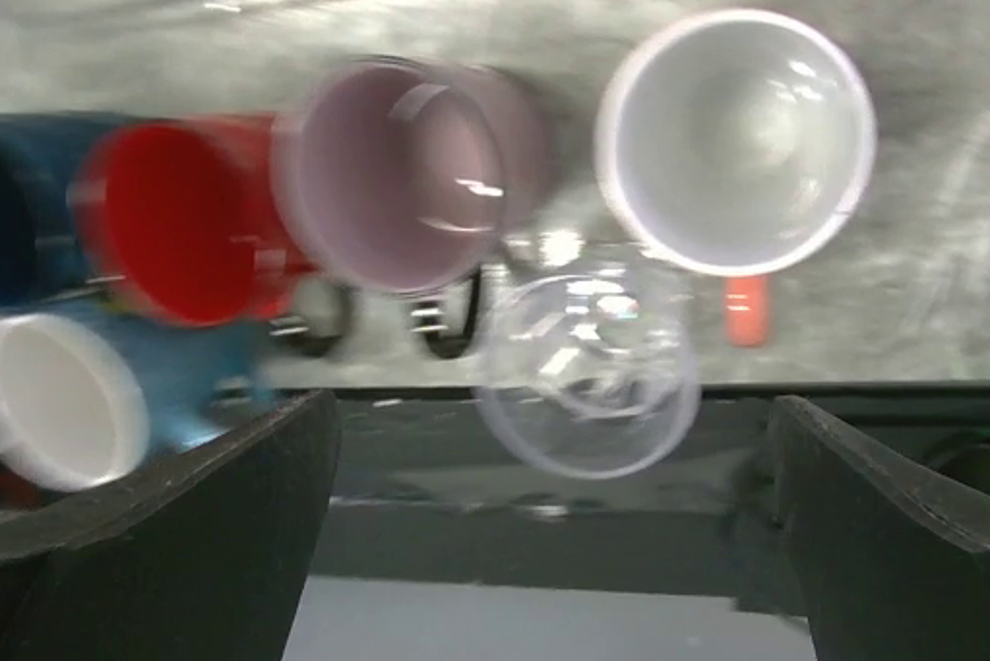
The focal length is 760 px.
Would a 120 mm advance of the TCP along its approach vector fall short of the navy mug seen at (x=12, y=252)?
yes
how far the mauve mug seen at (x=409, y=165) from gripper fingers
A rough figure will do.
242 mm
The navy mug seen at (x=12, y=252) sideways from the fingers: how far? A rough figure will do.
left 277 mm
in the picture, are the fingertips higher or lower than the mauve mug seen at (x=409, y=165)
lower
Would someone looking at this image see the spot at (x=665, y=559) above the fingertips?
no
